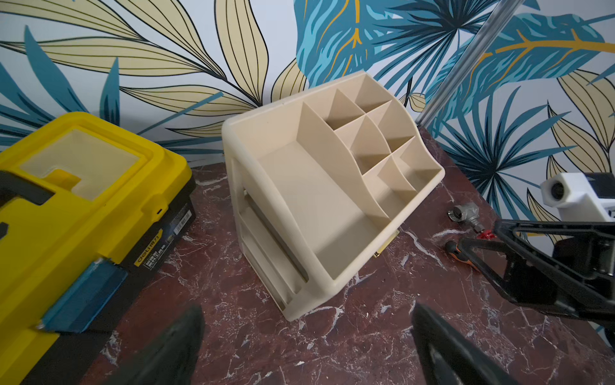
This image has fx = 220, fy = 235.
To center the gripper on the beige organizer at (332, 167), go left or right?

right

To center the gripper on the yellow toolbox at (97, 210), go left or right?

left

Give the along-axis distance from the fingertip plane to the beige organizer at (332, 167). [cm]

16.5

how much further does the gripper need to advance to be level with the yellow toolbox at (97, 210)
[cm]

13.3

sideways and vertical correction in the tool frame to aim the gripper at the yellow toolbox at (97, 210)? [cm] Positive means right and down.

(-22.3, 3.2)

